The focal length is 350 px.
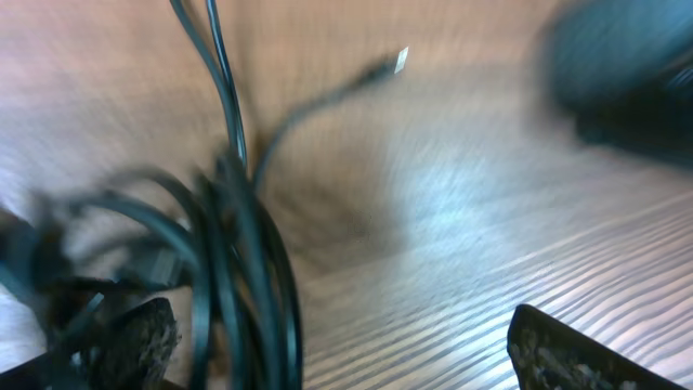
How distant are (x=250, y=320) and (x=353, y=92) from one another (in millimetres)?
115

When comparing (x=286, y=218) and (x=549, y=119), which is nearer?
(x=286, y=218)

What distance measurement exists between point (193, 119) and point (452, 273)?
0.477 feet

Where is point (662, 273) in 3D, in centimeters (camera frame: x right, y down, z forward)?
(23.1, 5.7, 25.5)

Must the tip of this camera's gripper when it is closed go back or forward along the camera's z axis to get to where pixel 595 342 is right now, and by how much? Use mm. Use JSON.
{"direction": "back", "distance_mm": 25}

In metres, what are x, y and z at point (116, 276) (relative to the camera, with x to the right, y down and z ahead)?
(-0.086, 0.030, 0.129)

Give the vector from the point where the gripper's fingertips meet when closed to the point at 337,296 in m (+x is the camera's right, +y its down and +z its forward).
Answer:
(-0.004, 0.012, 0.065)

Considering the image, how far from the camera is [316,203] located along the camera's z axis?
0.531 ft

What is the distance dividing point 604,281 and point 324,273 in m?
0.196

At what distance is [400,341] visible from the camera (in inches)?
6.67

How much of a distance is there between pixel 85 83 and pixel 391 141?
13.3cm

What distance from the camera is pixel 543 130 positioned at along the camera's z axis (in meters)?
0.225

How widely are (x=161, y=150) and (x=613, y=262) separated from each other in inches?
11.01

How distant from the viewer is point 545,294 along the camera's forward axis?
0.209 meters

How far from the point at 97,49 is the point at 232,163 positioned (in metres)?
0.067

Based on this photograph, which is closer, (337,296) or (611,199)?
(337,296)

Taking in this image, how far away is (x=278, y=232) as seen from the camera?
0.504ft

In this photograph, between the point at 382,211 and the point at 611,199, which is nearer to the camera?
the point at 382,211

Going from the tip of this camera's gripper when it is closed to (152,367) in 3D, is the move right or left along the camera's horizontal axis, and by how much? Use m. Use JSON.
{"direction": "left", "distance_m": 0.046}

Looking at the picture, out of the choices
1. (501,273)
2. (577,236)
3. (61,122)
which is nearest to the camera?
(61,122)

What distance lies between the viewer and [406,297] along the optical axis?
0.174 m

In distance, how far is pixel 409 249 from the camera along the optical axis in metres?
0.177

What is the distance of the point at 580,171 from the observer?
0.234 meters

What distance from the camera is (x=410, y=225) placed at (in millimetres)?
179

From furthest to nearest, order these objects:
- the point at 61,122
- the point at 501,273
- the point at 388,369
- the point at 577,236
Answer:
the point at 577,236 > the point at 501,273 > the point at 388,369 > the point at 61,122

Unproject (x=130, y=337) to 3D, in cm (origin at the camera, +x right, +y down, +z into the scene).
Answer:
(-4.7, 3.1, 7.6)

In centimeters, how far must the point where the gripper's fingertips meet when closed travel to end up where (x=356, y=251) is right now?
7.2
